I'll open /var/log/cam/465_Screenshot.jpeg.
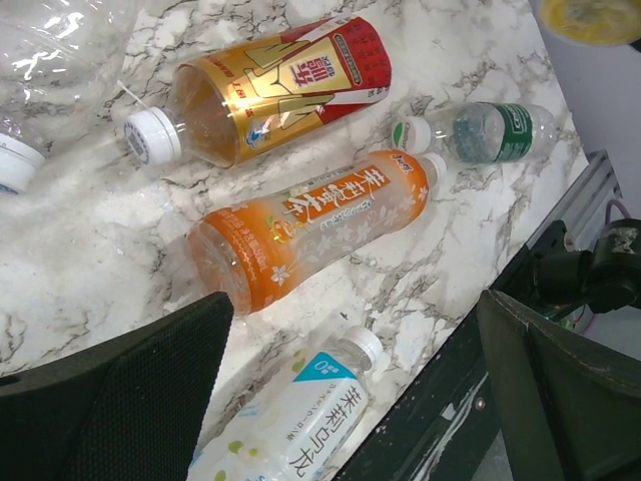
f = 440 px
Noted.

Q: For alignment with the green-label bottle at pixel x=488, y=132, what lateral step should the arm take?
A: 11.8 cm to the right
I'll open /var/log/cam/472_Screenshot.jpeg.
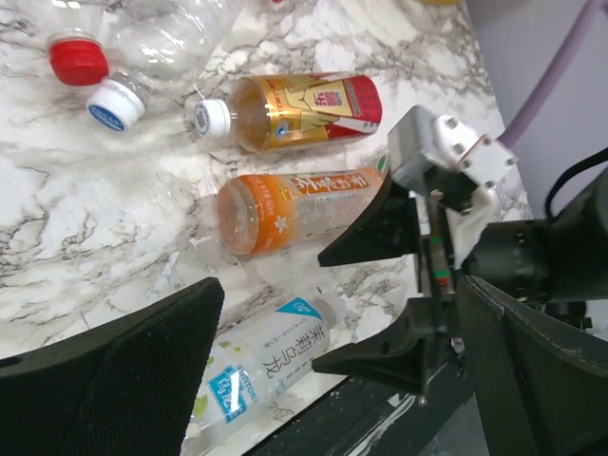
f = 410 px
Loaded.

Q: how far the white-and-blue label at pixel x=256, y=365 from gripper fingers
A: 17.0 cm
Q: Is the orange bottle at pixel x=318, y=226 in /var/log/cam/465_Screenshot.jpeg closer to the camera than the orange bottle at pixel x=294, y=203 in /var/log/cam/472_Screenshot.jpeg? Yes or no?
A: yes
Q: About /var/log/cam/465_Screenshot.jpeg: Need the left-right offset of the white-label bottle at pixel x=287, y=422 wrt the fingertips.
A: 4.2 cm to the left
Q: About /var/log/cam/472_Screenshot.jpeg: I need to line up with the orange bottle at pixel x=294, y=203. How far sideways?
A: 4.2 cm to the left
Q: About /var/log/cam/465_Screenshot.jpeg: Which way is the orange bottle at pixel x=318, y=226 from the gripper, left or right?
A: left
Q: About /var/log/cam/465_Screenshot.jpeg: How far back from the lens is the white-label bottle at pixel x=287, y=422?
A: 24.8 cm
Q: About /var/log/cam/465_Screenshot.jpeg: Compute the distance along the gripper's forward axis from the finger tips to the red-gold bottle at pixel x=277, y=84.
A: 15.8 cm
